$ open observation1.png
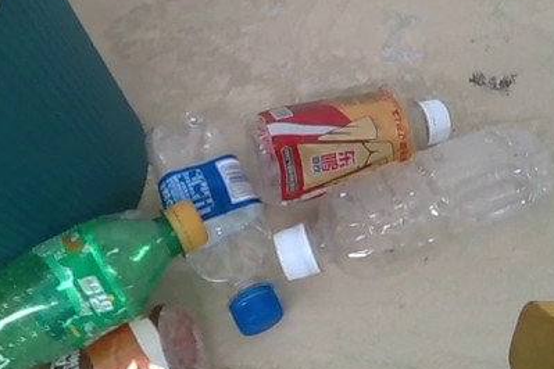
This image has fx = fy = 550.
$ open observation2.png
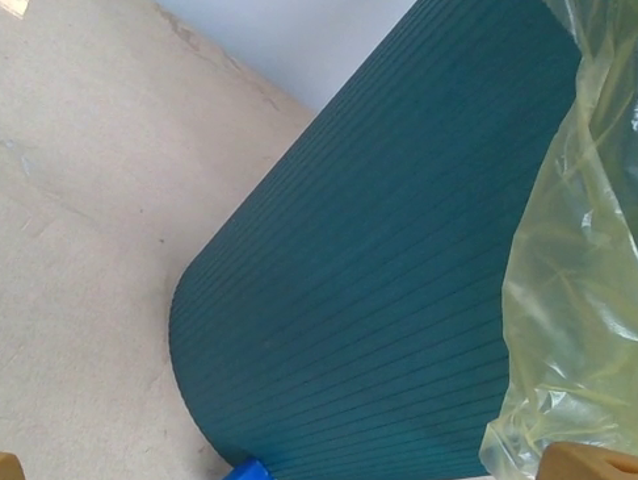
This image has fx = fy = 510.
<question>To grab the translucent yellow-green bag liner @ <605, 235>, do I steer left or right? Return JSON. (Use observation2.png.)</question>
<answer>{"result": "right"}</answer>
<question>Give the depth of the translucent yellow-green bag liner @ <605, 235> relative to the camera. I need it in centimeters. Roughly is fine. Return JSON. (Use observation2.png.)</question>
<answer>{"result_cm": 12}</answer>
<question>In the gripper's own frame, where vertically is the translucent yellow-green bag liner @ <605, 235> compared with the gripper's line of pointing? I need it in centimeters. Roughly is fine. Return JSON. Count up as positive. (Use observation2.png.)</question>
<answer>{"up_cm": 3}</answer>
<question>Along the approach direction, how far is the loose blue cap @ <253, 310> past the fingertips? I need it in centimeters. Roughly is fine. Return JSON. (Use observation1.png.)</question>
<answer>{"result_cm": 18}</answer>
